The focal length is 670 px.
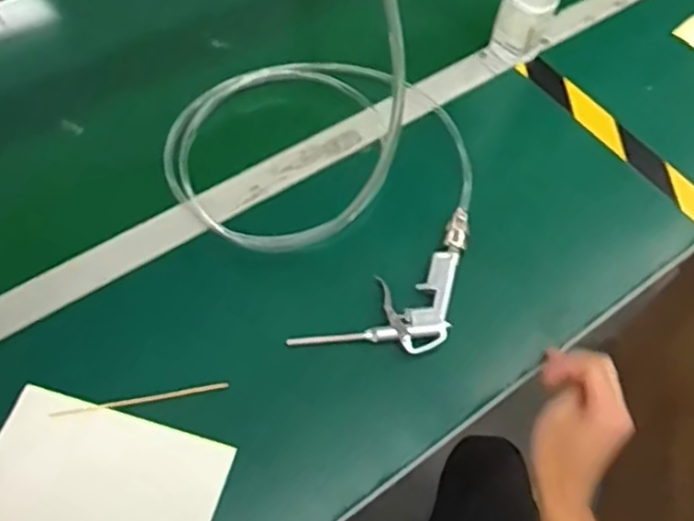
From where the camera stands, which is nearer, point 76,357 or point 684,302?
point 76,357

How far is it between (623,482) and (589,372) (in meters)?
0.72

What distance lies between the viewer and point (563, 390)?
1.917ft

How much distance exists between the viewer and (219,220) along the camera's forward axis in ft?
2.28

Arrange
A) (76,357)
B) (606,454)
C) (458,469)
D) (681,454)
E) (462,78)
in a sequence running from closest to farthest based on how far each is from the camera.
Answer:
1. (606,454)
2. (76,357)
3. (462,78)
4. (458,469)
5. (681,454)

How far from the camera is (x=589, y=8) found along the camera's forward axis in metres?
0.93

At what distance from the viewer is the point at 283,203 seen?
28.24 inches

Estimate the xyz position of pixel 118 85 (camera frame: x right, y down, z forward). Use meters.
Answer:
(-0.299, -0.229, 0.882)

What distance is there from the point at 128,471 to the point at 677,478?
0.86m

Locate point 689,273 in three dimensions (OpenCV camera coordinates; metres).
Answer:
(0.626, 0.024, 1.230)

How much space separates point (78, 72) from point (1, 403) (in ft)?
1.56

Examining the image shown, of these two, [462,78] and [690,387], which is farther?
[690,387]

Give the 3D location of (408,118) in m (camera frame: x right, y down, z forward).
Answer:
(0.074, -0.172, 0.816)

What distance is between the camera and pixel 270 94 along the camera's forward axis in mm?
779

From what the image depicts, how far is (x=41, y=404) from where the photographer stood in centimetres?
58.5

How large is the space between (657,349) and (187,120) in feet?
3.06

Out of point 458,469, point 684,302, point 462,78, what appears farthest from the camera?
point 684,302

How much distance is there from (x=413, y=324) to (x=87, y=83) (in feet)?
1.82

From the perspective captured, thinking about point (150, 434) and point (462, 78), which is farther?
point (462, 78)

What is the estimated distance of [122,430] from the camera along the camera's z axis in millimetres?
581

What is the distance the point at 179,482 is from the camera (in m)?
0.56

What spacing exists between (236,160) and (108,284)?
0.746 ft

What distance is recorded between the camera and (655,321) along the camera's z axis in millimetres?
1258
